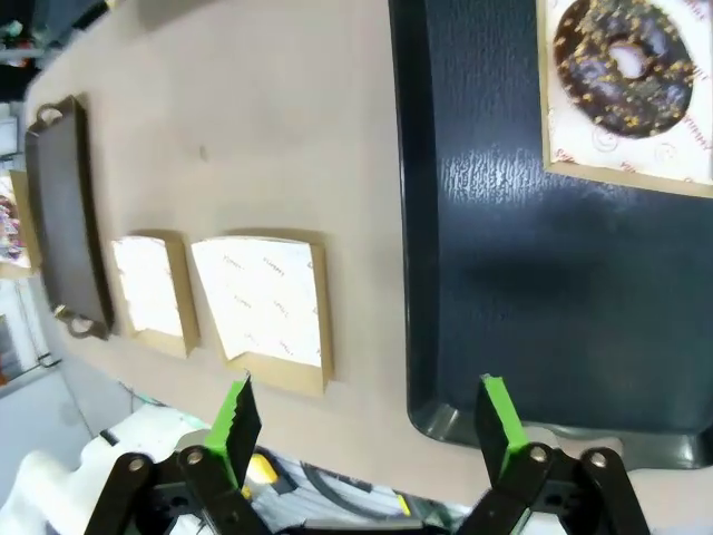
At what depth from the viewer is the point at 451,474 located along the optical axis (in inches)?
13.78

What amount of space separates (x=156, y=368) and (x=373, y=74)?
1.609 ft

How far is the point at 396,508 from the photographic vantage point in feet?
1.95

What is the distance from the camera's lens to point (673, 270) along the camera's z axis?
218mm

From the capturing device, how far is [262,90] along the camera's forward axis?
12.57 inches

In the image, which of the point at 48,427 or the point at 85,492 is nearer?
the point at 85,492

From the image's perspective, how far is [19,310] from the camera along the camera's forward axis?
2813mm

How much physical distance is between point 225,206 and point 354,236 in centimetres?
14.2

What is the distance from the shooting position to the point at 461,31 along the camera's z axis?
238 millimetres

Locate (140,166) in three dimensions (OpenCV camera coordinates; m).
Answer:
(-0.263, -0.131, 0.420)

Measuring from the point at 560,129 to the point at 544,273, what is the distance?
102 mm

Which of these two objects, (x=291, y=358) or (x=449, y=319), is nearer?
(x=449, y=319)

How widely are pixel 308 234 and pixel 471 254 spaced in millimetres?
140

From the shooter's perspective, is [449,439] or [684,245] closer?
[684,245]

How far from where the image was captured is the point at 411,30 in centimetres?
24.1

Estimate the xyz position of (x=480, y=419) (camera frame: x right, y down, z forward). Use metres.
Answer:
(0.040, 0.048, 0.125)

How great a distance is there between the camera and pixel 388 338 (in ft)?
1.11

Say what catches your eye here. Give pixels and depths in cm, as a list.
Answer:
- dark chocolate donut [618, 58]: 17.0 cm
